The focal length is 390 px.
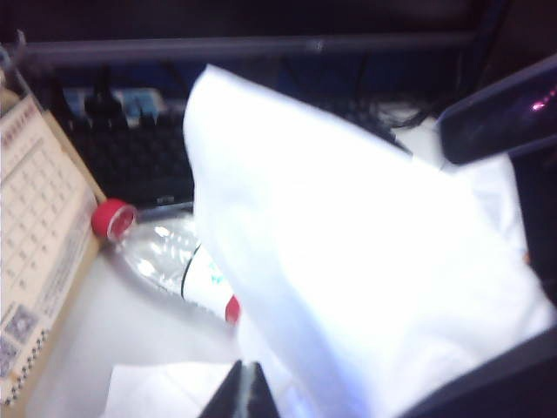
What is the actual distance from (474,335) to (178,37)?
35.6 centimetres

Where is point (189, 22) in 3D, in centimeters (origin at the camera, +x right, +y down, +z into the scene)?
(-8.7, -16.9, 35.7)

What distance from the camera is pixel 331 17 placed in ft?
1.42

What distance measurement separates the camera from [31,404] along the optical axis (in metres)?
0.25

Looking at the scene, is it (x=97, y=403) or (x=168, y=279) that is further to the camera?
(x=168, y=279)

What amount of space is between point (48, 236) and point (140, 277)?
0.09 metres

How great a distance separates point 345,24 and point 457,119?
0.35 m

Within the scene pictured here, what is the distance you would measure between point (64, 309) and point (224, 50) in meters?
0.27

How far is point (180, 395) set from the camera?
0.26m

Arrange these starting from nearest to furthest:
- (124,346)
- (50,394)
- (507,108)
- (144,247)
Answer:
(507,108) < (50,394) < (124,346) < (144,247)

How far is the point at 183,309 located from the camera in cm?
31.6

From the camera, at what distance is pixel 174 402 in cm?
25.8

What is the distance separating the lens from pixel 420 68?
677 mm

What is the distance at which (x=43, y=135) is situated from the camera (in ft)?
0.91

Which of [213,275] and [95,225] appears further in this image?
[95,225]

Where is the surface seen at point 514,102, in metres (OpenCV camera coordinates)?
(0.077, -0.036, 0.133)

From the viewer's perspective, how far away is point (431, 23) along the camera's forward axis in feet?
1.71
